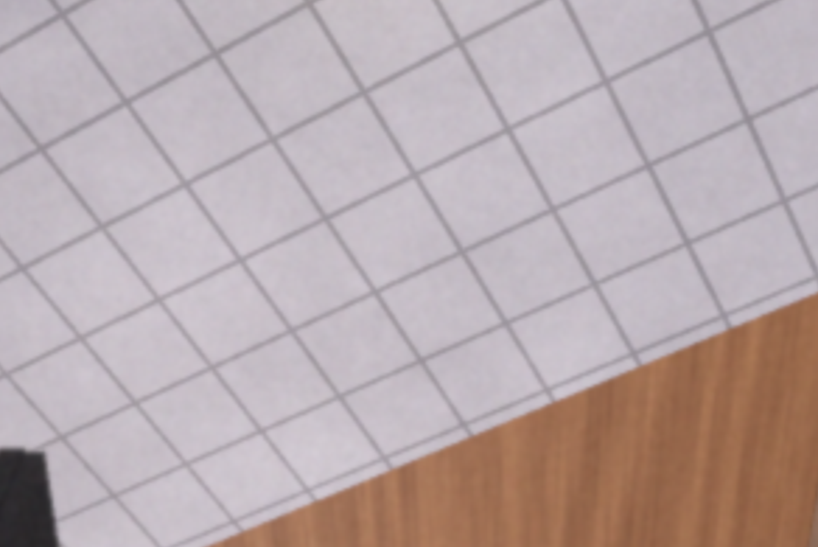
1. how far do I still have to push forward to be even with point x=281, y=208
Moving straight along its axis, the tool tip reaches the level of point x=281, y=208 after 8.8 inches.
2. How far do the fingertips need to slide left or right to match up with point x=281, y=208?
The TCP must translate sideways to align with point x=281, y=208, by 1.5 inches left.
